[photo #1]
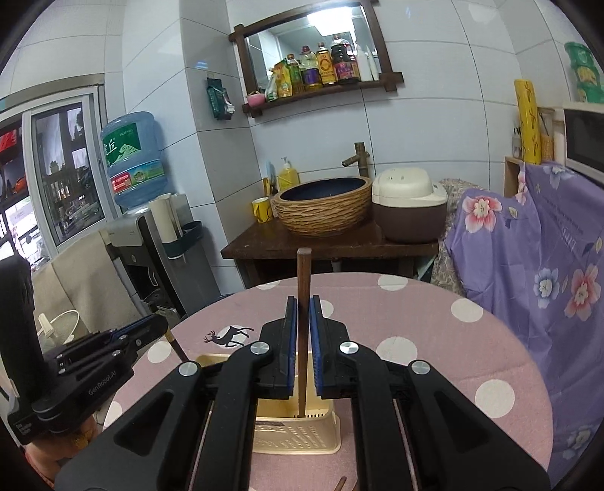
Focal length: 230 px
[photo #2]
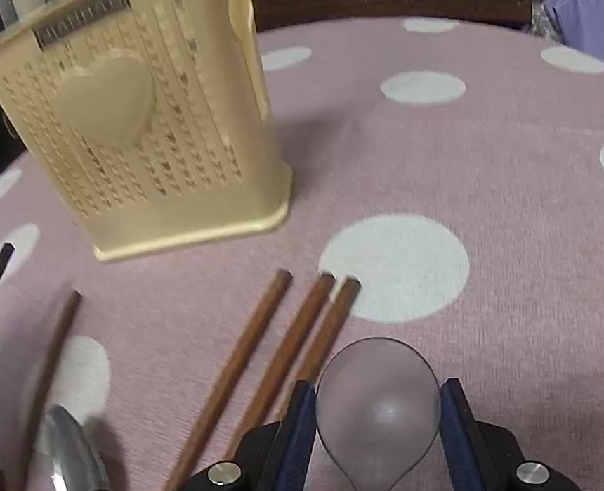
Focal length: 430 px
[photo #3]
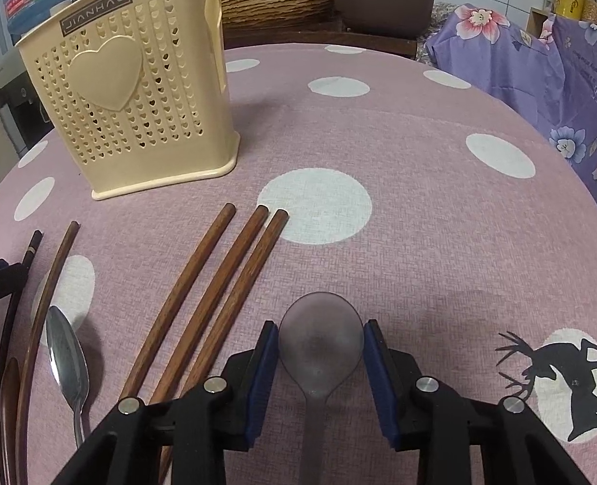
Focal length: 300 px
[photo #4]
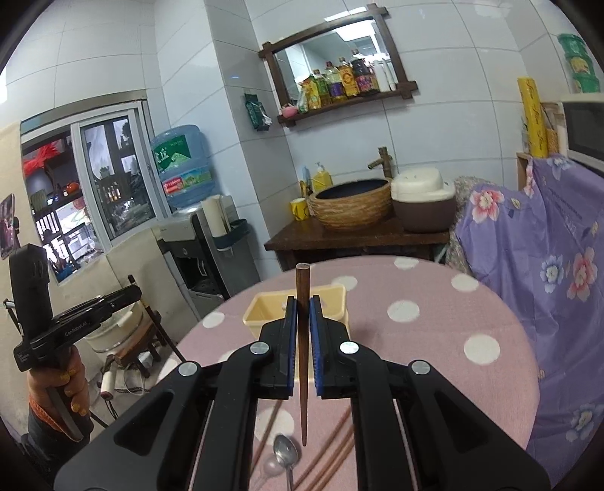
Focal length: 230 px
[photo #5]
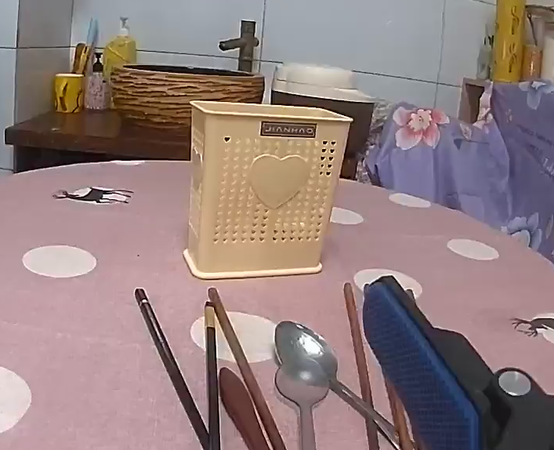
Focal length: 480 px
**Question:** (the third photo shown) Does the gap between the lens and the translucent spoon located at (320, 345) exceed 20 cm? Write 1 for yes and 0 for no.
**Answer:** 0

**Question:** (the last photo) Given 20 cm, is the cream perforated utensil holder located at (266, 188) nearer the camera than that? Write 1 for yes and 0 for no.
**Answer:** 0

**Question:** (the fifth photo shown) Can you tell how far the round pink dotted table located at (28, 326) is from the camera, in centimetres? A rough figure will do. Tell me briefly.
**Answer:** Roughly 31 cm from the viewpoint.

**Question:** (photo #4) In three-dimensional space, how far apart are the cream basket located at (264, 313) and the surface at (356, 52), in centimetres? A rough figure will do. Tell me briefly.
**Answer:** Straight line: 116 cm.

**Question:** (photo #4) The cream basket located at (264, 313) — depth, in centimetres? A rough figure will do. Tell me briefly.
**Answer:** Looks like 35 cm.

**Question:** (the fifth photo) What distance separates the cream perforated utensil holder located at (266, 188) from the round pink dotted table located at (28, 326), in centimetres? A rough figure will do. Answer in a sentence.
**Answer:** They're about 23 cm apart.

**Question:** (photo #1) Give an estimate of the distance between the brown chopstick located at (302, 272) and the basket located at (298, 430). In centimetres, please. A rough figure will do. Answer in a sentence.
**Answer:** That's roughly 15 cm.

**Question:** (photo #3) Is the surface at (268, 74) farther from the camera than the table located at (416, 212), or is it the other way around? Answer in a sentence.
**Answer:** The surface at (268, 74) is further.

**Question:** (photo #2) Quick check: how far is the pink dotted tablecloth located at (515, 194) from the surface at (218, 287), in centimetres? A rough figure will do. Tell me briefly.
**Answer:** Roughly 17 cm in a straight line.

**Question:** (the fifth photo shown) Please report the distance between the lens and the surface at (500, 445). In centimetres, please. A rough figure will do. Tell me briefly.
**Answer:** 7 cm.

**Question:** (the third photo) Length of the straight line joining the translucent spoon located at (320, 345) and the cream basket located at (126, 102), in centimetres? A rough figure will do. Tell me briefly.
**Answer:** Roughly 18 cm.

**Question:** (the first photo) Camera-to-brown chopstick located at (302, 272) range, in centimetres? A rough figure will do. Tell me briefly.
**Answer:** About 12 cm from the camera.

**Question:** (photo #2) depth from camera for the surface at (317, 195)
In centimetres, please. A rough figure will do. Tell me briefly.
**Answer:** 25 cm, roughly.

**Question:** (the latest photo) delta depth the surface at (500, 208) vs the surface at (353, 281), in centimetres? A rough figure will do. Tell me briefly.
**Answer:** Roughly 63 cm.

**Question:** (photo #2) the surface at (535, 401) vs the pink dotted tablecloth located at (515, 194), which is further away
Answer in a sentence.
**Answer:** The pink dotted tablecloth located at (515, 194), it's more distant.

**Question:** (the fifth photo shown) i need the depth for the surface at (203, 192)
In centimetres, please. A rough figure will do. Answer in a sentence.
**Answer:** It's roughly 41 cm from the lens.

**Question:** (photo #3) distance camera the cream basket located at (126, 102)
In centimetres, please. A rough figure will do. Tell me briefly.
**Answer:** Depth: 15 cm.

